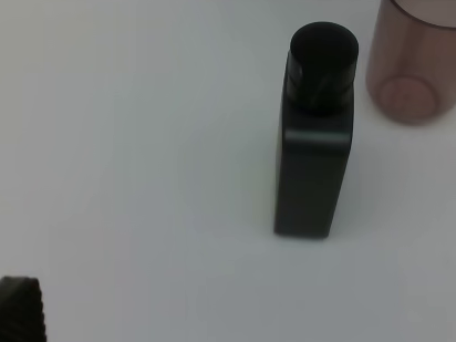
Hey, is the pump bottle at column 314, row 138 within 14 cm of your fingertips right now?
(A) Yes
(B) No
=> B
